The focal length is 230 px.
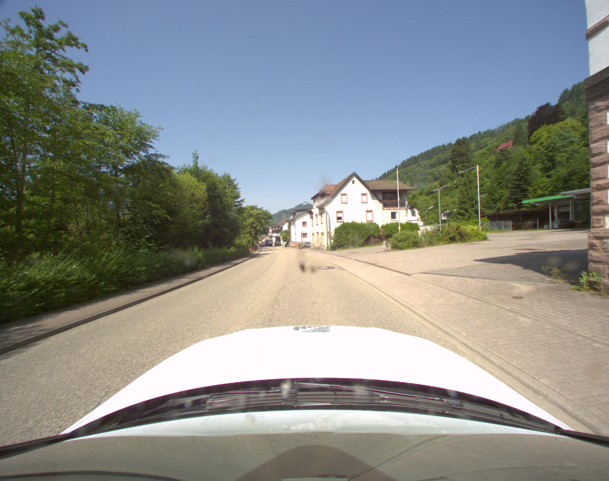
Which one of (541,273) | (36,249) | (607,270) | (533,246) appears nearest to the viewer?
(607,270)

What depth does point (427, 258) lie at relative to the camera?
1183cm

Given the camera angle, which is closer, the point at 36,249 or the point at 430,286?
the point at 430,286

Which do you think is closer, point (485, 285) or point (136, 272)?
point (485, 285)

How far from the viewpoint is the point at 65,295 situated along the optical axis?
5930mm

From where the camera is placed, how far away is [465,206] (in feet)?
215

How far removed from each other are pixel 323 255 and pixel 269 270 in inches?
473

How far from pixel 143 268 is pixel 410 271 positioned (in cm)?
1020

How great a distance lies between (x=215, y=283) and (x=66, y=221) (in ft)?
23.2

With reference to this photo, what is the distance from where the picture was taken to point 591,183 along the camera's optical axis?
429cm

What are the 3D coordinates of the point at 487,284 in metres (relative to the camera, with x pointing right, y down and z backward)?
(4.49, 1.13, -5.71)

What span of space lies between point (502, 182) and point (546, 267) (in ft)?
272

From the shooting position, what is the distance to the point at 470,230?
2133cm

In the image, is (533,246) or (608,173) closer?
(608,173)

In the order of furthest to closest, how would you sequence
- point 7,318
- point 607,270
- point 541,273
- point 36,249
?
point 36,249 → point 541,273 → point 7,318 → point 607,270

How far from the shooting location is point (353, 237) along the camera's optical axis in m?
30.9

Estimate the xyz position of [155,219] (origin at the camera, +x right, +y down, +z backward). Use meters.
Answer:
(-9.07, -1.12, -13.50)

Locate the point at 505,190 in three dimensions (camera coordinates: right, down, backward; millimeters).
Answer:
(52295, -12717, -60488)

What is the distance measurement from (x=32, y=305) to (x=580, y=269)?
1202cm

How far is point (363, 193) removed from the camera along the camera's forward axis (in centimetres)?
3656

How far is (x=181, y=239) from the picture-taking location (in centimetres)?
1728

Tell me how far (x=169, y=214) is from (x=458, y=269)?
16159mm

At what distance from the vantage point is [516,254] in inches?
382
